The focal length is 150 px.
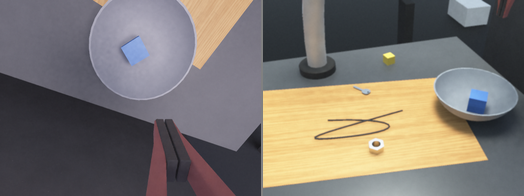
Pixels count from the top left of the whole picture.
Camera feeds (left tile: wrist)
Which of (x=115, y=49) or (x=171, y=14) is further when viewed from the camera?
(x=115, y=49)

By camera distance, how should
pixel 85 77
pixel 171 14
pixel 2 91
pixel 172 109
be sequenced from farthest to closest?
pixel 2 91 → pixel 172 109 → pixel 85 77 → pixel 171 14

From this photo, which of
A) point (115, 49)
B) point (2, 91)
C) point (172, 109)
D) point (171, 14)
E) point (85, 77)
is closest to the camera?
point (171, 14)

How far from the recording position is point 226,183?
1.66 meters

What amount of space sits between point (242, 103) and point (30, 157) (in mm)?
465

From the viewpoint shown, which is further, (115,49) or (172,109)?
(172,109)

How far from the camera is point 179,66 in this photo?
10.37 inches

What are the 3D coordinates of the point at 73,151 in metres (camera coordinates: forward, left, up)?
(0.347, 0.134, -0.127)

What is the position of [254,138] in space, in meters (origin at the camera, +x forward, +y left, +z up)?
(1.413, -1.190, -0.394)

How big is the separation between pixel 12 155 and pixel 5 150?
0.02 meters

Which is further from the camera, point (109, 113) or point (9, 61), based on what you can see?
point (109, 113)

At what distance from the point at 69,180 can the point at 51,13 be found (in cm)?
30.9

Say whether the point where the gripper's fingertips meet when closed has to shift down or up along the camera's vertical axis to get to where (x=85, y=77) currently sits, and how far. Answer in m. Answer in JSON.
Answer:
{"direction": "up", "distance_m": 0.068}

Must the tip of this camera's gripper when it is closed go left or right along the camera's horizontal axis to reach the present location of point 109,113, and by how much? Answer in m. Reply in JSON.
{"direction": "left", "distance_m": 0.105}

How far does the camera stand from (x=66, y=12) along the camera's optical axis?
0.26m

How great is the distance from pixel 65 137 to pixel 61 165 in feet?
0.27

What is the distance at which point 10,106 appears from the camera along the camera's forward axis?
0.40 metres

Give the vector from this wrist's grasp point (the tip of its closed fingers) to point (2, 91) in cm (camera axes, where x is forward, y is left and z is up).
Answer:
(31.9, 41.0, 4.2)

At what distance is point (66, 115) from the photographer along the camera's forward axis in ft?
1.49

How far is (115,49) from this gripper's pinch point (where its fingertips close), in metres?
0.20

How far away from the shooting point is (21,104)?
1.397 feet

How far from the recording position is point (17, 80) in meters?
0.53

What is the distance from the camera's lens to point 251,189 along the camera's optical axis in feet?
5.57

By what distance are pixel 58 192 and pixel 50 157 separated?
0.256ft

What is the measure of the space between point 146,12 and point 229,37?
16.3cm

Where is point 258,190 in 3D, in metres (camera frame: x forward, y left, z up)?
(1.709, -1.492, -1.079)

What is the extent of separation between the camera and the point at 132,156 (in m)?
0.40
